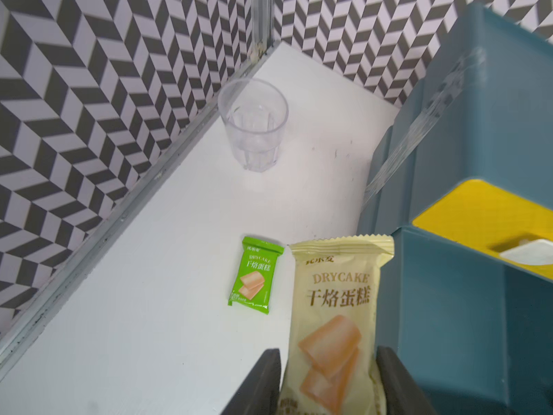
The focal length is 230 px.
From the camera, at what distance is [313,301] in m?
0.089

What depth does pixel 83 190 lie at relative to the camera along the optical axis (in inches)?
11.90

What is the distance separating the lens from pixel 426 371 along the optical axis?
232 millimetres

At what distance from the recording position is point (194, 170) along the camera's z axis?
0.379m

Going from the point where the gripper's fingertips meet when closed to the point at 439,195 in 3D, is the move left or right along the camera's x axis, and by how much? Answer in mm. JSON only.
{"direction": "right", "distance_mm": 108}

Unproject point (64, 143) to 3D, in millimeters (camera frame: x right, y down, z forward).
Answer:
(-205, -58, 266)

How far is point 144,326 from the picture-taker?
292 mm

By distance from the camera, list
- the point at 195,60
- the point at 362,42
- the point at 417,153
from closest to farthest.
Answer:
the point at 417,153 < the point at 195,60 < the point at 362,42

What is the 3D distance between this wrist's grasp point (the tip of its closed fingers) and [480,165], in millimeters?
151

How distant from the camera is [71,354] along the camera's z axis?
11.07 inches

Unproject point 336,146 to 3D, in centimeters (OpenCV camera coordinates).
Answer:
(11.4, -10.4, 41.9)

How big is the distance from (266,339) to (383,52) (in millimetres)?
505

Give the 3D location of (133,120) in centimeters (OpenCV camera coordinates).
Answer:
(-17.6, -10.1, 32.6)

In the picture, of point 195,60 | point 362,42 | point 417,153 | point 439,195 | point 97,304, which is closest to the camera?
point 439,195

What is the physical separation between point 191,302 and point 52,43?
260mm

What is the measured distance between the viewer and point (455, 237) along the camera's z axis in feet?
0.601

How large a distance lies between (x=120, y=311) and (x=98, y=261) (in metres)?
0.068

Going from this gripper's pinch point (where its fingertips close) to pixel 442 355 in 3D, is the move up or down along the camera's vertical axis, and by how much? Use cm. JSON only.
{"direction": "down", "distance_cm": 10.6}

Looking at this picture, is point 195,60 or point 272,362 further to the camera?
point 195,60

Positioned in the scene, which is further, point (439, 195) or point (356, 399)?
point (439, 195)

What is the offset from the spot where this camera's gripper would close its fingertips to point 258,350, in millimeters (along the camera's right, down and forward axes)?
(-35, 110, 191)

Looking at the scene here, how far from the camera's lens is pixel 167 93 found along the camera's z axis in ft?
1.172

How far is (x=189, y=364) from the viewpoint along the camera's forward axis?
0.907 ft

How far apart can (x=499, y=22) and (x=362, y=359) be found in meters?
0.305

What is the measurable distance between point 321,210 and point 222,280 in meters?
0.173

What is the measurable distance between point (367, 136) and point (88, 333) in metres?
0.493
